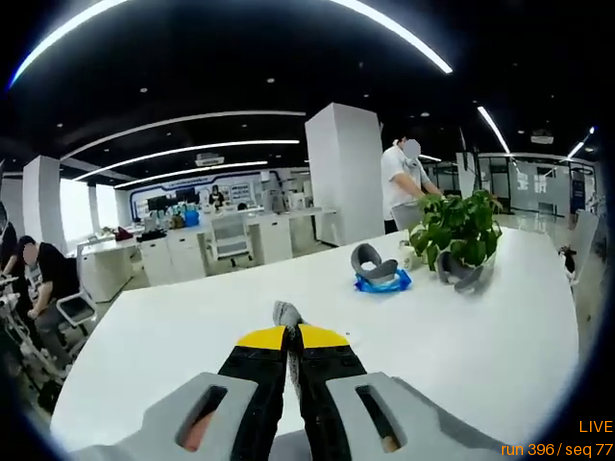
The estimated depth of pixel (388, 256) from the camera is 0.9 m.
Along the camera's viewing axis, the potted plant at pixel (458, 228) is 0.5 m out.
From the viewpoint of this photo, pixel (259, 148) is 5.4 m away.
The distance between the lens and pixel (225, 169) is 5.4 m.
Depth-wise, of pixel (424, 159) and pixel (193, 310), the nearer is pixel (193, 310).
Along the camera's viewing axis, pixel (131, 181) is 4.7 m out.
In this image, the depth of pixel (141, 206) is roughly 4.9 m.
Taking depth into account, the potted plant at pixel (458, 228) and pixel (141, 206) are 7.1 m apart.
